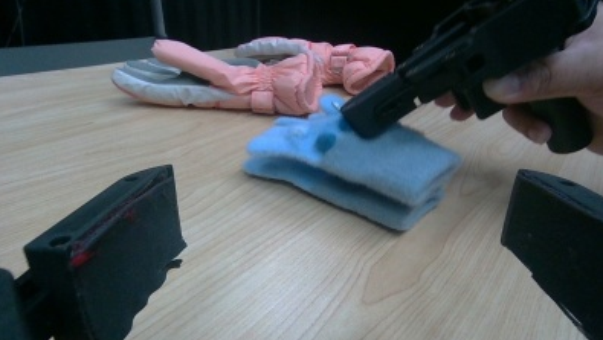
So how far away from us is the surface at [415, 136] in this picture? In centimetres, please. Approx. 20.3 centimetres
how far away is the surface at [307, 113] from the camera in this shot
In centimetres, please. Approx. 33.8 centimetres
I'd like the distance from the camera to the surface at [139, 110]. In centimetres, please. Approx. 33.1 centimetres
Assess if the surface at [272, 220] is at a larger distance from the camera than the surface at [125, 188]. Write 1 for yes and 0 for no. 1
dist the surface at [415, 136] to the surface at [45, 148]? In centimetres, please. Approx. 27.3 centimetres
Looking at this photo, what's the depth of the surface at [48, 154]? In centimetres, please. Approx. 25.0 centimetres
